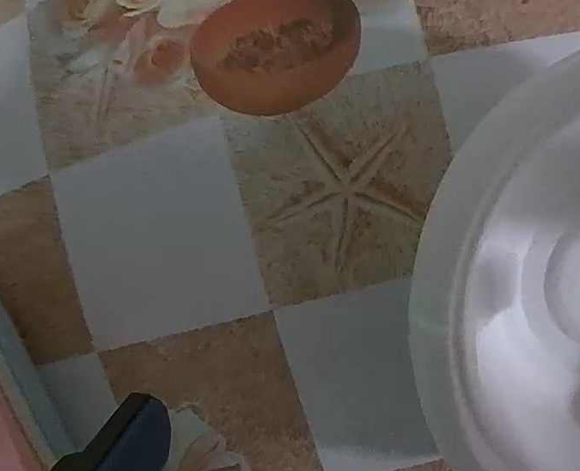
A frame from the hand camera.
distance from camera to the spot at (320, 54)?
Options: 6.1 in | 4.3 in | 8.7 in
6.1 in
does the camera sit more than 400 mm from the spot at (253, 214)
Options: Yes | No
No
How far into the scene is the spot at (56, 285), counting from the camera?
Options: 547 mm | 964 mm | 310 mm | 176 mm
176 mm
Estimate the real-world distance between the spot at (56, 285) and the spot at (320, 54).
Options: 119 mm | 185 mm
119 mm
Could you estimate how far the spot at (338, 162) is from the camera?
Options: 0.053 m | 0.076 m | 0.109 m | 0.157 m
0.157 m
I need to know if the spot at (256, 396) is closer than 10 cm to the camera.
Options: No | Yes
No
